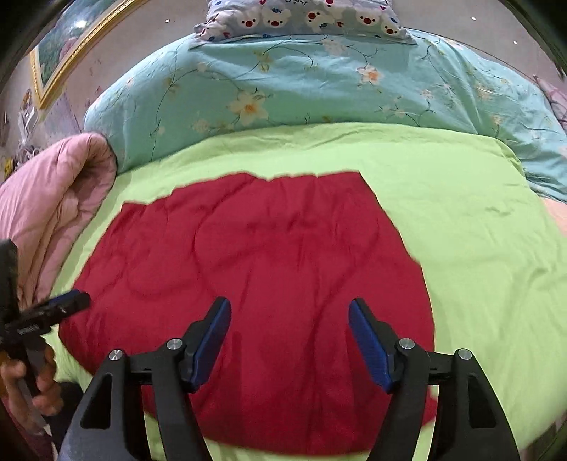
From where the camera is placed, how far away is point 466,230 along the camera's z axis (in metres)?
0.25

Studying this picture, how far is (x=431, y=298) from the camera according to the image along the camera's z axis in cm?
20.1

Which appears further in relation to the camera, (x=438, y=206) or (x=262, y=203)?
(x=438, y=206)

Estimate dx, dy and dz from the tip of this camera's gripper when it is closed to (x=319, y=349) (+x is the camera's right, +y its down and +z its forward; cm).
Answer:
(1.9, 3.2, -0.2)

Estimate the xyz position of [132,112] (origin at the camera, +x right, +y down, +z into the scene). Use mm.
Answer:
(-486, -405, 462)

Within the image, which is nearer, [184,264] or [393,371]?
[393,371]

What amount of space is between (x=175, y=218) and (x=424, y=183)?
41.1 cm

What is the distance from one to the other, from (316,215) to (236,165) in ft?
1.19

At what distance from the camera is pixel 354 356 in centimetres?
12.1

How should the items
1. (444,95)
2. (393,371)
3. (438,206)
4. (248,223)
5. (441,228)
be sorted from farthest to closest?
(444,95) > (438,206) > (441,228) > (248,223) > (393,371)

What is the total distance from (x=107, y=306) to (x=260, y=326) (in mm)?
186

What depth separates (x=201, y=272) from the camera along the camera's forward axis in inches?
7.15

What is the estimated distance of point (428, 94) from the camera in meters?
0.40

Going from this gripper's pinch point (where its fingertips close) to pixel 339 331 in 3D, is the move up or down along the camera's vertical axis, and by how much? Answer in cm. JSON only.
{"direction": "down", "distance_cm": 2.2}

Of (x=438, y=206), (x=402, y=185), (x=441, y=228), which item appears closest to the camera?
(x=441, y=228)

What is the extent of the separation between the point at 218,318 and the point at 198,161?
0.56 meters

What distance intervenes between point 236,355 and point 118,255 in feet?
0.81

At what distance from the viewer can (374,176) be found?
0.38 m

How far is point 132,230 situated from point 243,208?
0.20 meters

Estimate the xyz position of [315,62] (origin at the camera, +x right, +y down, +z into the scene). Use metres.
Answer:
(0.068, -0.437, 0.396)

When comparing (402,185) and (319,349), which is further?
(402,185)

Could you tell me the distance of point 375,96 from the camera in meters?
0.43

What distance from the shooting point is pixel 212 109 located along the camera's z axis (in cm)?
48.2

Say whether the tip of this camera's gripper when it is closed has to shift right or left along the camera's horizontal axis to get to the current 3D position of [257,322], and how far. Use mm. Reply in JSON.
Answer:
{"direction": "left", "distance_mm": 22}

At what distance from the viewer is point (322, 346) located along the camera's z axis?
0.13 metres

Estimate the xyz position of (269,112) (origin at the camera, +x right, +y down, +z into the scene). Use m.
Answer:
(-0.046, -0.334, 0.489)

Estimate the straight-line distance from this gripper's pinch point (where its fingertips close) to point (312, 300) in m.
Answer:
0.03
